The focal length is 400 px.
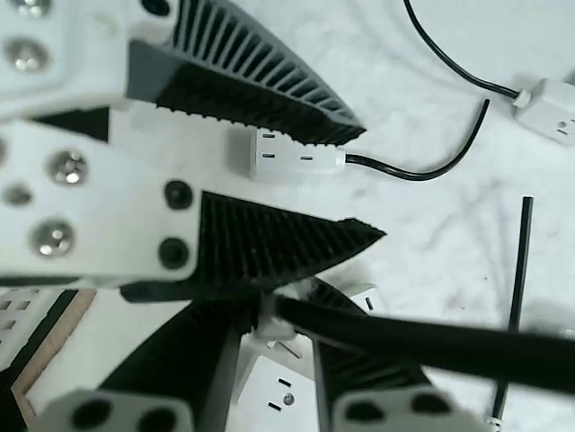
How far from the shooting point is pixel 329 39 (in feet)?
0.856

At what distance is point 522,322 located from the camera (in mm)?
243

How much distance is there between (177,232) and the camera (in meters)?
0.071

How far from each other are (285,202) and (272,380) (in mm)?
97

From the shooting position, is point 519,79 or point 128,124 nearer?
point 128,124

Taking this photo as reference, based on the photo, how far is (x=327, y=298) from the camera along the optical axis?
113 mm

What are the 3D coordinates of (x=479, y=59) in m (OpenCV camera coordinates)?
(0.123, -0.105, 0.273)

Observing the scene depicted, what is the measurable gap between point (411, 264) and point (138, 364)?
18.6cm

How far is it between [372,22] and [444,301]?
0.183m

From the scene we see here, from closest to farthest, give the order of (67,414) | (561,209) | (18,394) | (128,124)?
(67,414) → (18,394) → (128,124) → (561,209)

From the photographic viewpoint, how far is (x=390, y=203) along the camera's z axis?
246 mm

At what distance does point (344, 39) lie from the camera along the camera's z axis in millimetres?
262

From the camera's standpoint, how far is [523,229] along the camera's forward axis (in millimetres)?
235

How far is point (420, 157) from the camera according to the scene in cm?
25.4

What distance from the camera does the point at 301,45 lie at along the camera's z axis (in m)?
0.257

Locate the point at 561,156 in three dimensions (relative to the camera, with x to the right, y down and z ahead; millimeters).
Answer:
(175, -40, 268)

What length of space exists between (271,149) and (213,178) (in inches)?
1.50

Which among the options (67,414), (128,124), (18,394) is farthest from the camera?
(128,124)

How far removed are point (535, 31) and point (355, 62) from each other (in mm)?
135

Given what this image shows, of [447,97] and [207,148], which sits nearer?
[207,148]

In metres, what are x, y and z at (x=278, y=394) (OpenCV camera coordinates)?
(-0.008, 0.089, 0.203)

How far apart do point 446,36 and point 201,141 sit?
17.7cm
